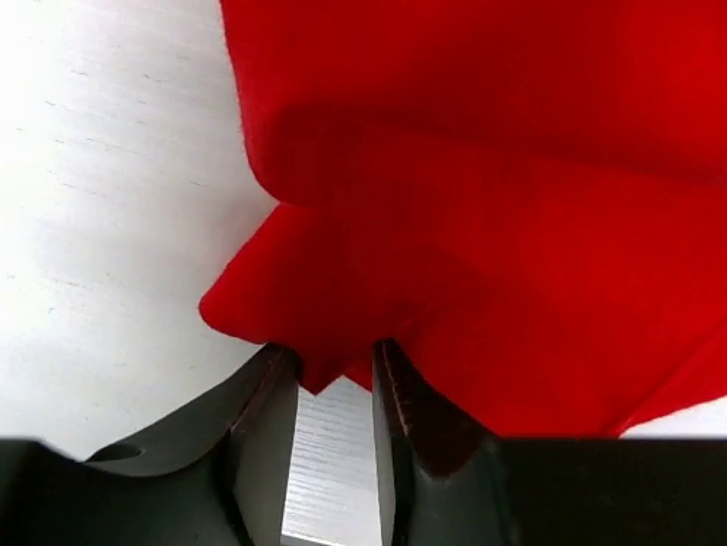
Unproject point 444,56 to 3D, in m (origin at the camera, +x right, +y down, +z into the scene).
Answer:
(0.015, -0.039, 0.104)

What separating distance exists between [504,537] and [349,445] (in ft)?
0.479

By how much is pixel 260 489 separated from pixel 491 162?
77 mm

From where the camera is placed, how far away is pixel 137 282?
0.464 feet

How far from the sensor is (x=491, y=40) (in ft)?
0.335

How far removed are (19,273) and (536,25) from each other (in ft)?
0.434

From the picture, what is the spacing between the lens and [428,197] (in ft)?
0.399

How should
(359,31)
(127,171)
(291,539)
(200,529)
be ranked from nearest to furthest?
(200,529) < (359,31) < (127,171) < (291,539)

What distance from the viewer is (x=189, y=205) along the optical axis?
0.418ft

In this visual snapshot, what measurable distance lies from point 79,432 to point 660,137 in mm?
181

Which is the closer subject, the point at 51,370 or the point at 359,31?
the point at 359,31

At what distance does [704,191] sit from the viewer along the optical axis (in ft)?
0.386

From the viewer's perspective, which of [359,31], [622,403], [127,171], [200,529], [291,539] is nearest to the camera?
[200,529]

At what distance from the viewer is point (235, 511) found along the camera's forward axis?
0.080 meters

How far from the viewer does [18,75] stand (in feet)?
0.369

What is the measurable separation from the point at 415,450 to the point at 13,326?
0.130 m

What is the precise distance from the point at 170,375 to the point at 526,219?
106 millimetres

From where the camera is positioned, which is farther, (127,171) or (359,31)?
(127,171)

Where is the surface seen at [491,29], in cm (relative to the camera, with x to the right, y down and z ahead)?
(2.2, -4.3, 10.1)

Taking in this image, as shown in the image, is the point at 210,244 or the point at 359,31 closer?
the point at 359,31

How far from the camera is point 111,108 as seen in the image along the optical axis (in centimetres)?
11.5

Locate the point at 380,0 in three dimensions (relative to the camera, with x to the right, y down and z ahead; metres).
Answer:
(0.003, -0.047, 0.100)

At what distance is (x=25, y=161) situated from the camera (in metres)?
0.124
